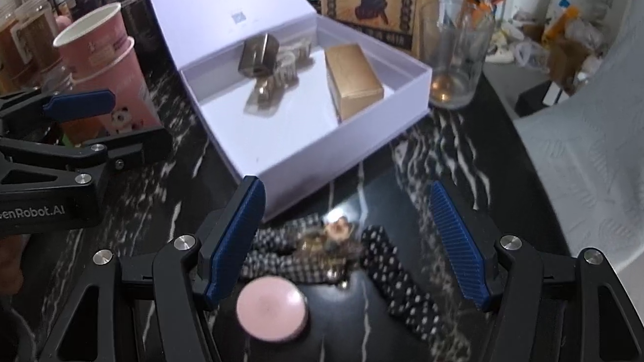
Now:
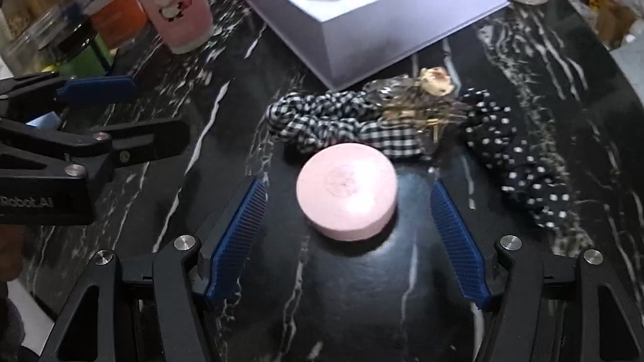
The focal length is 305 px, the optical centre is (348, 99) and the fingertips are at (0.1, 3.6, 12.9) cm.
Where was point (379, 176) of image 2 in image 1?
[292, 304]
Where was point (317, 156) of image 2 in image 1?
[249, 285]
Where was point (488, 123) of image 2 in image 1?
[378, 262]
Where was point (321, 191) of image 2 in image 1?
[253, 312]
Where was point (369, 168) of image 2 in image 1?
[285, 298]
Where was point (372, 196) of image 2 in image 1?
[287, 318]
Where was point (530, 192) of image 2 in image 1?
[408, 314]
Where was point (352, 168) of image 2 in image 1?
[274, 298]
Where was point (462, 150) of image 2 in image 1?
[362, 274]
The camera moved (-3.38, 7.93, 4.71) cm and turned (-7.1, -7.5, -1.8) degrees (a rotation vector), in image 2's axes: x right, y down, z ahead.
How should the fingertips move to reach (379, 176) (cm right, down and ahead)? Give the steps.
In image 1: (292, 304)
Lens distortion: too large to triangulate
Estimated depth ≈ 14.5 cm
Right of the camera = (x - centre x) * depth / focal length = (379 - 348) * 14.5 / 305 = 1.5 cm
Down from the camera = (y - centre y) * depth / focal length = (176 - 99) * 14.5 / 305 = 3.7 cm
From the fingertips = (right, down, depth) - fingertips = (1.5, 3.7, 14.5) - (0.1, 3.6, 12.9) = (1.4, 0.1, 1.6) cm
Would closing now pinch that exact spot? maybe
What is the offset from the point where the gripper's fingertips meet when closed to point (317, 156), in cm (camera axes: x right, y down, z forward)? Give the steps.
In image 1: (249, 285)
Lens distortion: too large to triangulate
Estimated depth ≈ 15.8 cm
Right of the camera = (x - centre x) * depth / focal length = (317 - 348) * 15.8 / 305 = -1.6 cm
Down from the camera = (y - centre y) * depth / focal length = (156 - 99) * 15.8 / 305 = 3.0 cm
From the fingertips = (right, down, depth) - fingertips = (-1.6, 3.0, 15.8) - (0.1, 3.6, 12.9) = (-1.7, -0.6, 2.9) cm
Would closing now pinch that exact spot? no
